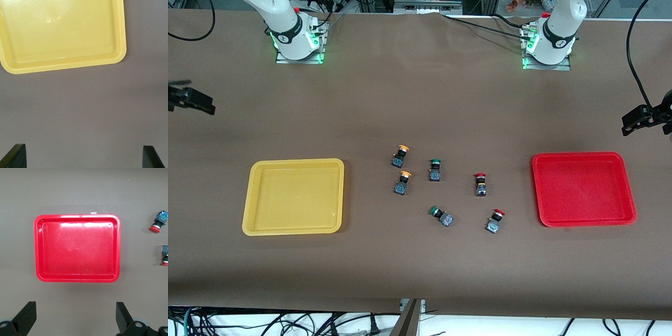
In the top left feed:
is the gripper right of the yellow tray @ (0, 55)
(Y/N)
Y
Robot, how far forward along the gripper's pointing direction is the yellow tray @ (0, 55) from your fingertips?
around 0.369m
